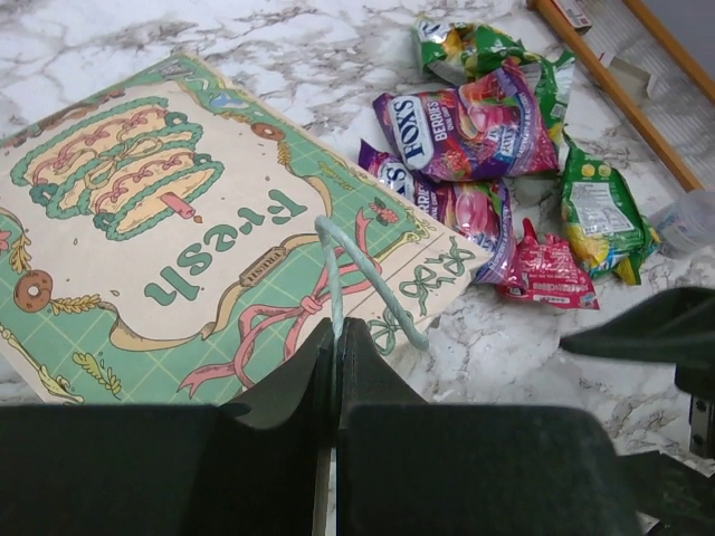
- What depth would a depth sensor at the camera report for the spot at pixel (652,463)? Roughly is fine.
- Depth: 9 in.
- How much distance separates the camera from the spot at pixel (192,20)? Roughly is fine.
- I'd say 18 in.
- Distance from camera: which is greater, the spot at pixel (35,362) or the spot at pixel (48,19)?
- Probably the spot at pixel (48,19).
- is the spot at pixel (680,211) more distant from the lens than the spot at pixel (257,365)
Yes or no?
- Yes
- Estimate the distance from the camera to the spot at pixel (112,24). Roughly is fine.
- Approximately 17 in.
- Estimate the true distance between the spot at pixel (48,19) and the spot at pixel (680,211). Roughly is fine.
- They're about 27 in apart.
